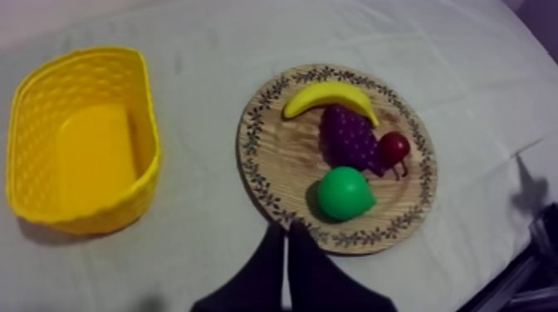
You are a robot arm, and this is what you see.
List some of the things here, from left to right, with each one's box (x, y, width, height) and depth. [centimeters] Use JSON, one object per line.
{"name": "yellow plastic basket", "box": [7, 47, 154, 188], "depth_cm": 40.4}
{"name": "wooden plate", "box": [237, 64, 200, 191], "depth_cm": 45.9}
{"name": "yellow toy banana", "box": [283, 81, 96, 47], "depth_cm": 49.6}
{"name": "green toy fruit", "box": [318, 167, 58, 54], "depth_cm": 39.7}
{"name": "purple toy grapes", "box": [321, 105, 65, 72], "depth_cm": 44.0}
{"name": "red toy cherry", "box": [378, 132, 32, 48], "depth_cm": 46.0}

